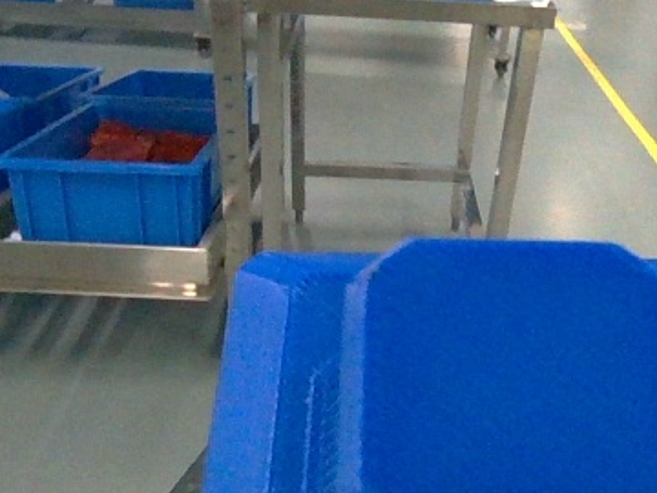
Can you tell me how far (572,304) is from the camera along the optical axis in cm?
6.5

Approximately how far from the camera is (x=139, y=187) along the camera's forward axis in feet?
4.414

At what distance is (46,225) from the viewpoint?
1386mm

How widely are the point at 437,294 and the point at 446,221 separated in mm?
2232

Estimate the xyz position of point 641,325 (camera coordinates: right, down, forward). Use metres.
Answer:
(0.028, 0.007, 0.064)

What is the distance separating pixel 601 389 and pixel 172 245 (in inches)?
53.79

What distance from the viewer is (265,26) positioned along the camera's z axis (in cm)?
134.0

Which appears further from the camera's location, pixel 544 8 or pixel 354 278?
pixel 544 8

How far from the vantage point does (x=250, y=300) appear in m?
0.072

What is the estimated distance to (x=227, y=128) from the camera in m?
1.369

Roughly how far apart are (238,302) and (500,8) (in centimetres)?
133.2

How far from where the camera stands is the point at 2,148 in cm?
163.1

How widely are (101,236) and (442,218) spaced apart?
1179mm

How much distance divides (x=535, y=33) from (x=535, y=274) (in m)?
1.358

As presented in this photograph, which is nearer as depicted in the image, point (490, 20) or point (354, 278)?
point (354, 278)

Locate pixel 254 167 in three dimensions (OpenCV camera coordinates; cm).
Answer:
(-15.4, -16.8, 158.7)

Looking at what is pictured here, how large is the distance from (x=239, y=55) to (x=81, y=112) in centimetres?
54.8

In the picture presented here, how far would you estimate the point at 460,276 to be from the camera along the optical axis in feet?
0.214

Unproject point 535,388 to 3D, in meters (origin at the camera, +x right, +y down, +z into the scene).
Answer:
(0.018, 0.012, 0.061)

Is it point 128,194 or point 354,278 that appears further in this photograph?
point 128,194

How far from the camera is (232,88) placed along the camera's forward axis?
1329 millimetres
